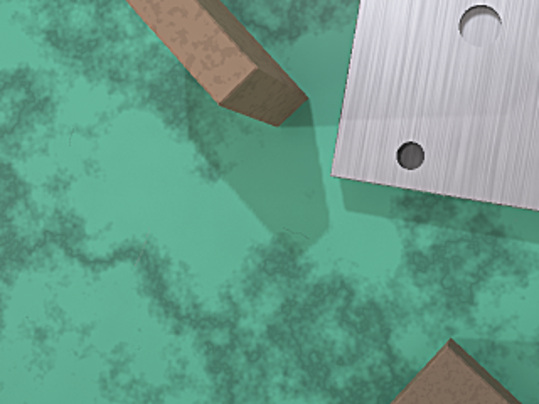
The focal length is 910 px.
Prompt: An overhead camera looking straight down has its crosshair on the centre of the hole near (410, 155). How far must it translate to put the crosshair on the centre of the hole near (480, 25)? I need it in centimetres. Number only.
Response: 6

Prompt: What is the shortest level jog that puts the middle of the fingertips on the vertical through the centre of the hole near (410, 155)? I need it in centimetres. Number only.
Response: 8

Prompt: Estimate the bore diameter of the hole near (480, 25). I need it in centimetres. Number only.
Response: 2

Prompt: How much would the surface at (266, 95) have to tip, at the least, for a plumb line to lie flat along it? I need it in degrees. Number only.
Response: 0

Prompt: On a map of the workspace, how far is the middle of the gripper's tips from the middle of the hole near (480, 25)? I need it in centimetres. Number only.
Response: 14

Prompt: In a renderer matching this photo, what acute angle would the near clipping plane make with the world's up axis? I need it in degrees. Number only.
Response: 75

